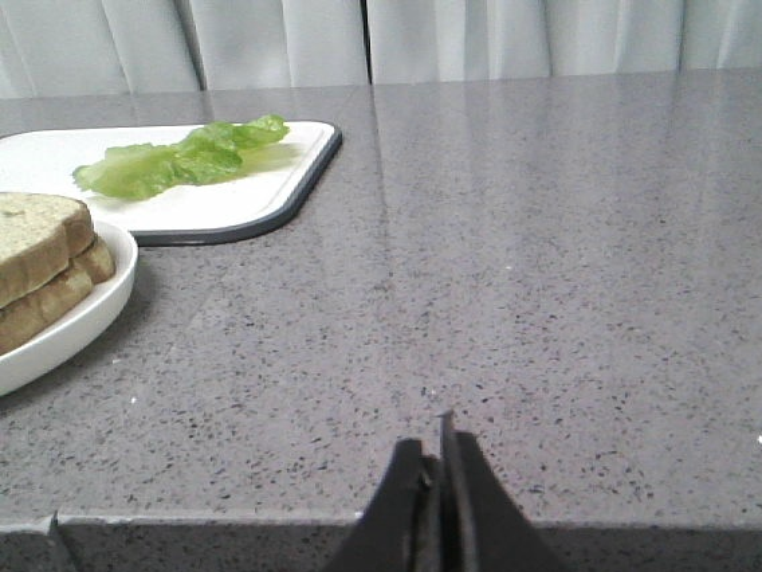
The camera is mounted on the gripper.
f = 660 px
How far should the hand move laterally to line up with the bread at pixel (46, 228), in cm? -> left by 17.9 centimeters
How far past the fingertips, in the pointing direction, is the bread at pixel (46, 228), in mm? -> 201 millimeters
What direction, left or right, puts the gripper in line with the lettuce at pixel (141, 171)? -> left
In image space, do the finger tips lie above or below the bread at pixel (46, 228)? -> below
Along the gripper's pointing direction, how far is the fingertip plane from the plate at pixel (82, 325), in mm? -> 156 millimeters
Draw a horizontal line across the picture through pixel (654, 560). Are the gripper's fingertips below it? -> no
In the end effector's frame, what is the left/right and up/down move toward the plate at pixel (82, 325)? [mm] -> left by 146 millimeters, then down by 33 millimeters
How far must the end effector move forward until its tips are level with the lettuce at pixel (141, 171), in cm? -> 34.4 centimeters
